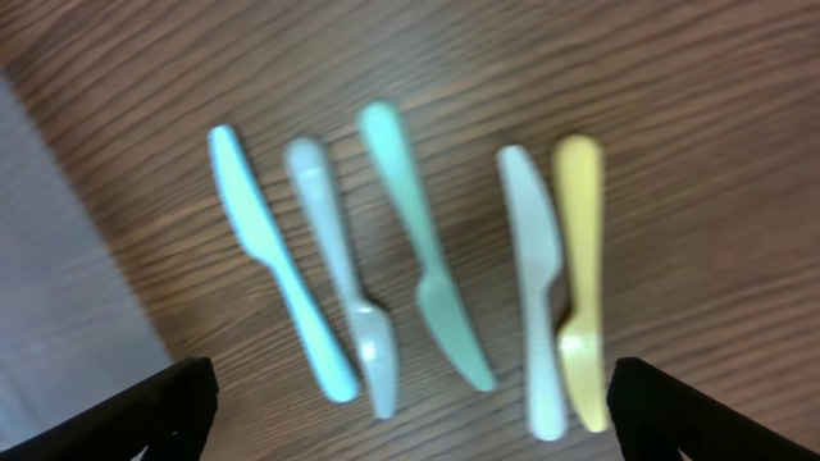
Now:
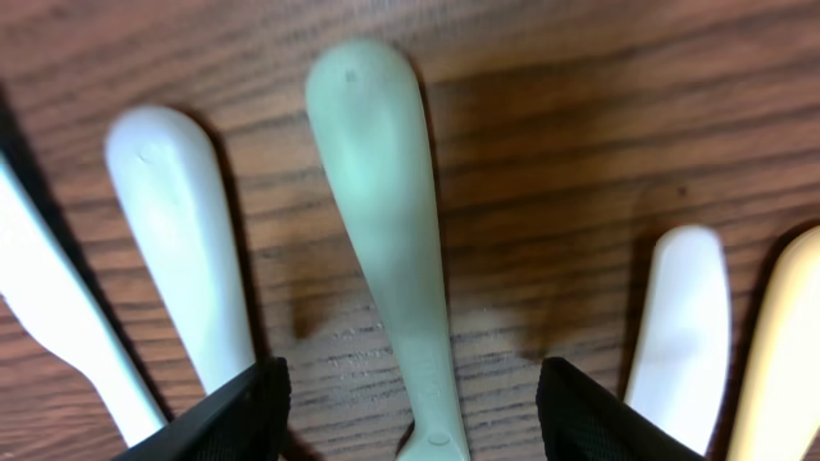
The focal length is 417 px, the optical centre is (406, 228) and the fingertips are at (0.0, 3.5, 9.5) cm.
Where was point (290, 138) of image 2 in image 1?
[354, 141]
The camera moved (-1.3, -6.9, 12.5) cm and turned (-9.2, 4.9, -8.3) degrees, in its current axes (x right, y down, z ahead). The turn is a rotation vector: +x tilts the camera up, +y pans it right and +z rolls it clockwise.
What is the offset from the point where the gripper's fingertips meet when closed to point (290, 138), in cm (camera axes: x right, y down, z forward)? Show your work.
In image 1: (354, 141)
Lens distortion: small
With the camera's turn undone = (354, 141) rotated by (9.2, -4.9, 8.3) degrees = (333, 57)
Parallax in y = 57 − 138 = -81 px
Pixels from centre = 57 − 228 = -171 px
Depth = (focal length × move down − pixels from centre × move ahead) ÷ parallax = (417 × (-6.9) − (-171) × 12.5) ÷ (-81) = (-2877.3 − (-2137.5)) ÷ (-81) = -739.8 ÷ (-81) = 9.1 cm
Right of the camera = (x − centre x) × depth ÷ focal length = (290 − 406) × 9.1 ÷ 417 = -2.5 cm
Down from the camera = (y − centre y) × depth ÷ focal length = (138 − 228) × 9.1 ÷ 417 = -2.0 cm
From the fingertips = (right, down, depth) − fingertips = (-2.5, -2.0, 9.1) − (0.0, 3.5, 9.5) = (-2.5, -5.5, -0.4) cm
Between the fingers? no
